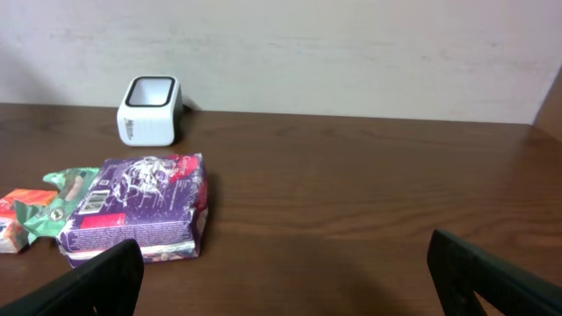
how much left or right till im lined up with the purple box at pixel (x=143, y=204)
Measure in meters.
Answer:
0.129 meters to the left
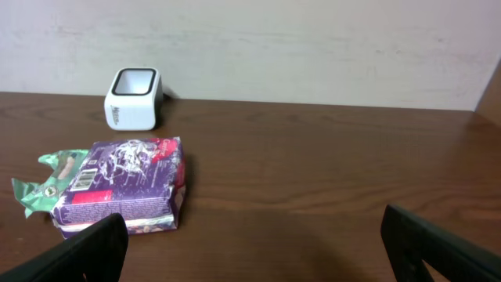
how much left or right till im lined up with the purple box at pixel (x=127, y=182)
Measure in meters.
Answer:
0.129 meters to the left
